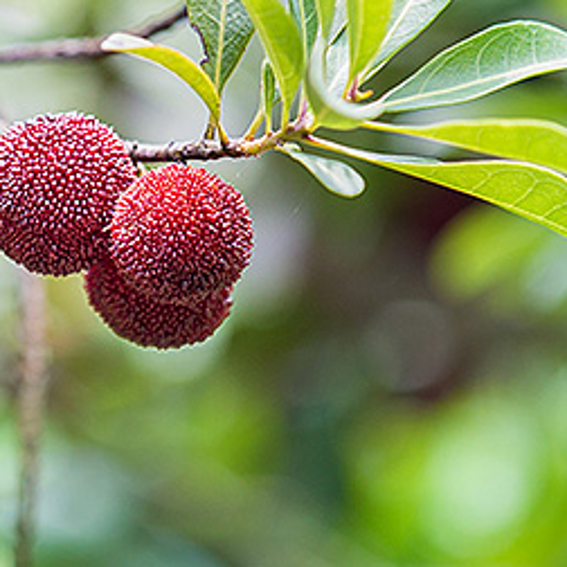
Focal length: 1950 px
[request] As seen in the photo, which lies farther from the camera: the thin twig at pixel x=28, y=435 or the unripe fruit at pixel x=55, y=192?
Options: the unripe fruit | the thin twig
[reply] the thin twig
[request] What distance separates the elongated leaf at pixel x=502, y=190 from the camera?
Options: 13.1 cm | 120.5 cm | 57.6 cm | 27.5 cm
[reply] 27.5 cm
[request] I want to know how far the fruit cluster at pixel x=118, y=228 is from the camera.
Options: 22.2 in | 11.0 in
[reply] 11.0 in
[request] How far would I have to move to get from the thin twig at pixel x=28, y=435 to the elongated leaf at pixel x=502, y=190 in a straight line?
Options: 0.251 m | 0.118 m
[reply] 0.118 m
